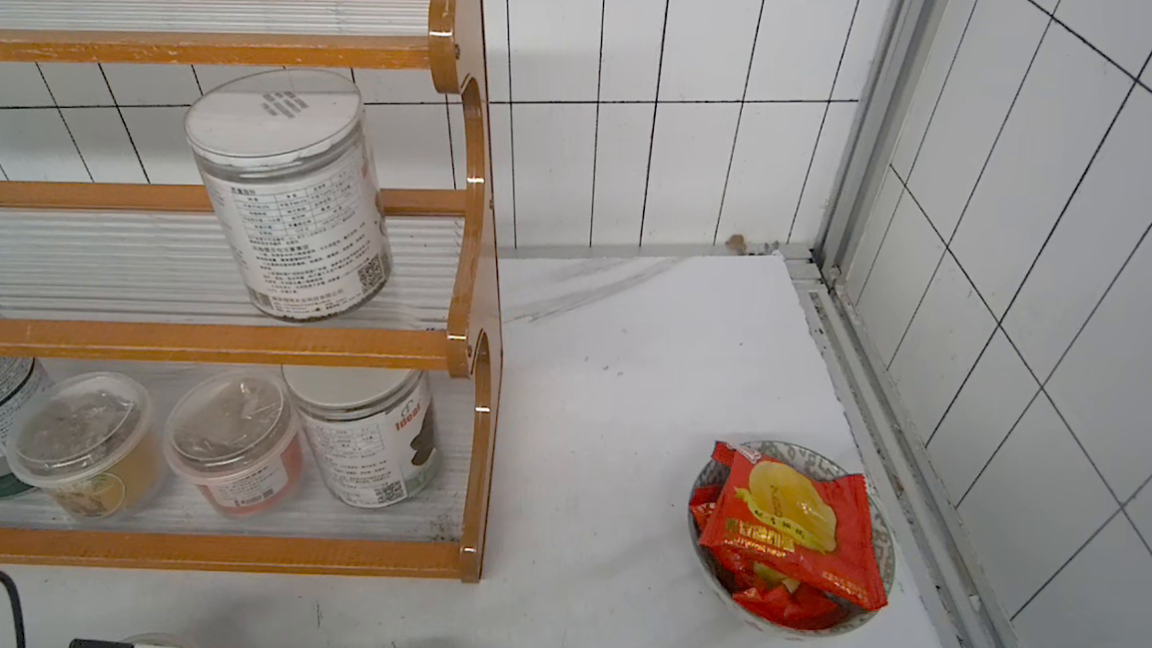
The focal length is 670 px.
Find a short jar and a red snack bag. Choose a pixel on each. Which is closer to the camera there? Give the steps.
Short jar: at (273, 130), depth ≈ 31.3 cm
Red snack bag: at (792, 521), depth ≈ 38.6 cm
Depths: 31.3 < 38.6
Answer: short jar
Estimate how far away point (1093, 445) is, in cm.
39.3
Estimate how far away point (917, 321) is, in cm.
56.7
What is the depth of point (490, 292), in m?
0.449
